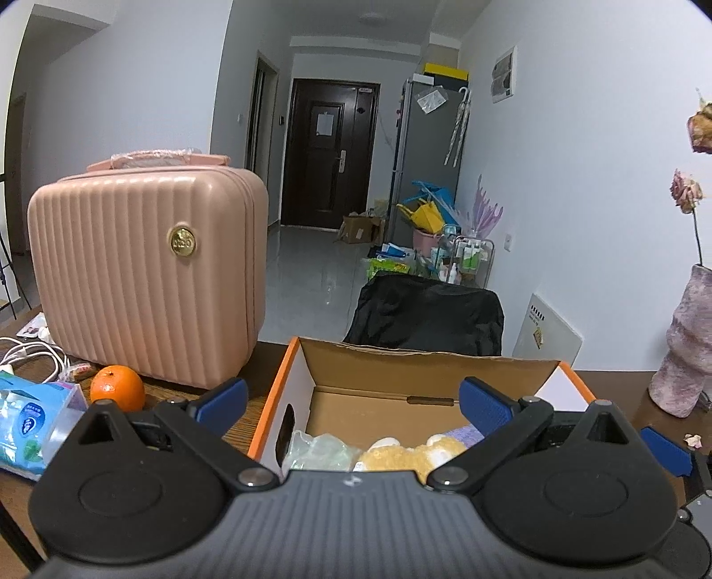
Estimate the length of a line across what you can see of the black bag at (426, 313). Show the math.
Real span ≈ 49.7 cm
Endpoints: (357, 307), (503, 321)
Apparent span = sqrt((503 - 357)^2 + (321 - 307)^2) = 147 px
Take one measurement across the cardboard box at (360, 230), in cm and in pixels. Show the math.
Real span ≈ 33.7 cm
Endpoints: (360, 242), (361, 215)
Apparent span = sqrt((361 - 360)^2 + (242 - 215)^2) = 27 px
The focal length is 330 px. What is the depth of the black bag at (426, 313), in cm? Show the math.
Distance from the camera = focal length * real span / apparent span = 330 * 49.7 / 147 = 111.6 cm
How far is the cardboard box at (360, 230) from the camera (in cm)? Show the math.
Distance from the camera = focal length * real span / apparent span = 330 * 33.7 / 27 = 411.9 cm
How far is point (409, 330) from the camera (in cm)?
109.8
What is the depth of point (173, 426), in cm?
7.5
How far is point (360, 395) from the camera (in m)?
0.374
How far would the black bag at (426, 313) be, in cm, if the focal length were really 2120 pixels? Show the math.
Distance from the camera = focal length * real span / apparent span = 2120 * 49.7 / 147 = 716.8 cm
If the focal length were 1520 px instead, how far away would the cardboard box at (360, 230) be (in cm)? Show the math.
Distance from the camera = focal length * real span / apparent span = 1520 * 33.7 / 27 = 1897.2 cm
